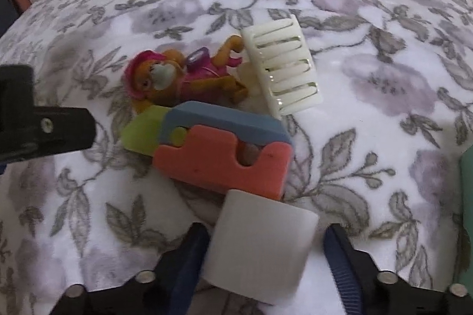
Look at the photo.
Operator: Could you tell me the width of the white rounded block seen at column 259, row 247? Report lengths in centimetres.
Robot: 4.1
